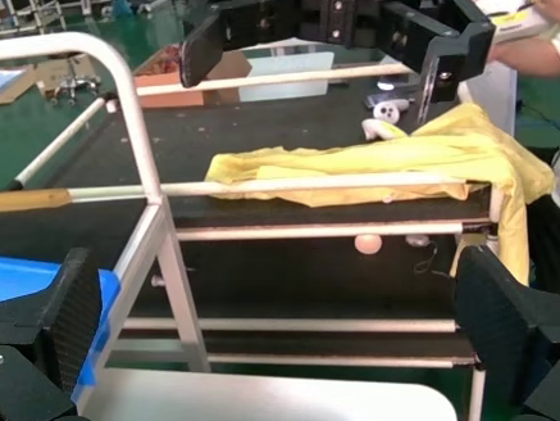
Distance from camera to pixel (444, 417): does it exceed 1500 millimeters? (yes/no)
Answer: no
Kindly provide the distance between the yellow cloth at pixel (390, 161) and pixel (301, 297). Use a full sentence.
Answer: From the yellow cloth at pixel (390, 161) to pixel (301, 297) it is 524 millimeters.
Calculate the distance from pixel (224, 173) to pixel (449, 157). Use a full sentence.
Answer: Going straight from pixel (224, 173) to pixel (449, 157) covers 475 millimeters.
